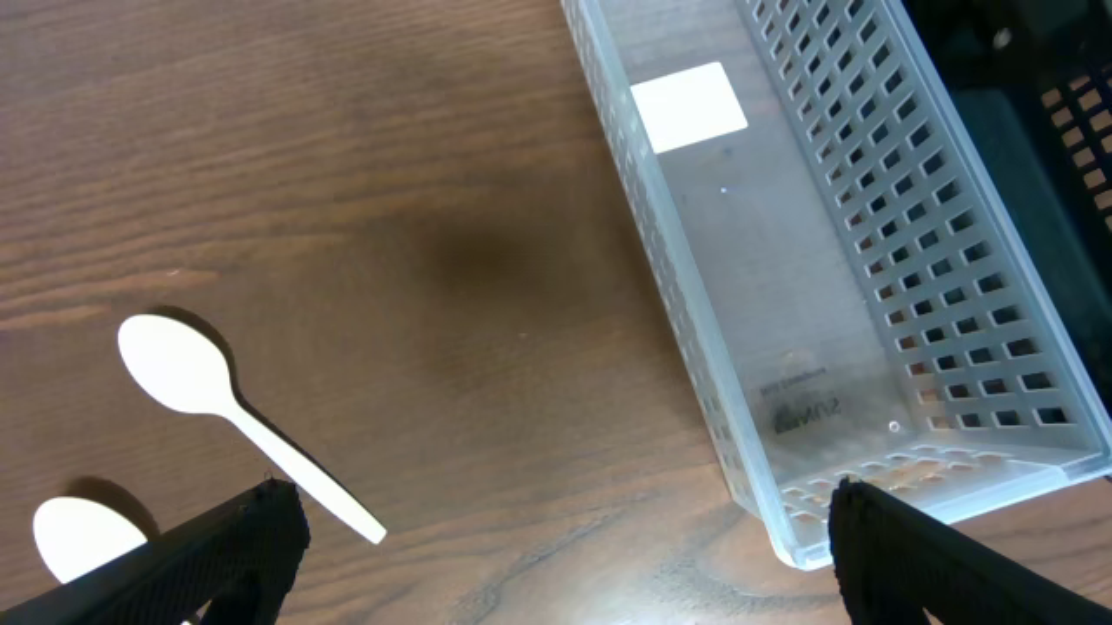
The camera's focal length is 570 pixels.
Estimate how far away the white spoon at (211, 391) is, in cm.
30.3
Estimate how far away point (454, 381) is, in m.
0.29
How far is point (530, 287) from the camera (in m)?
0.30
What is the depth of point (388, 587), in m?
0.27
